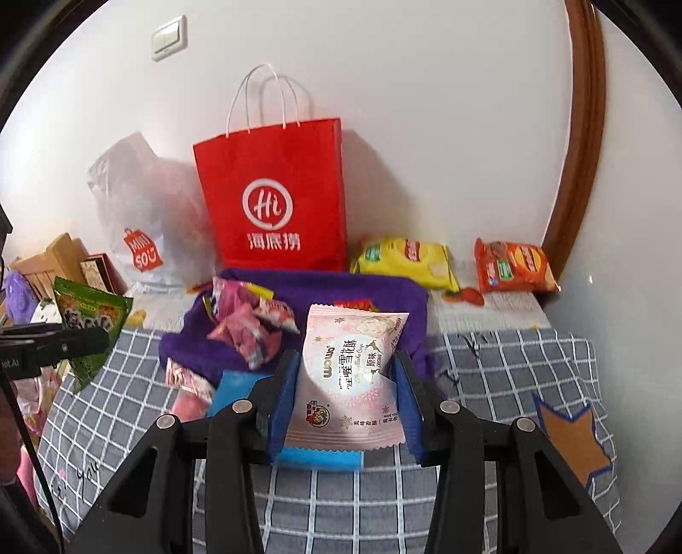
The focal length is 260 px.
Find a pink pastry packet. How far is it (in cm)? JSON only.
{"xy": [344, 405], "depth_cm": 9.7}
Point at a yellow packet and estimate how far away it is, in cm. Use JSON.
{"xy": [425, 262], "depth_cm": 44.7}
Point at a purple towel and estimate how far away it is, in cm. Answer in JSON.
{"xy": [207, 356], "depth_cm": 31.7}
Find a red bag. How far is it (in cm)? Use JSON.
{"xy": [271, 183], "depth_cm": 35.1}
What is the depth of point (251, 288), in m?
0.385
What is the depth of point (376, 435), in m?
0.095
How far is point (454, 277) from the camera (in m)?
0.438
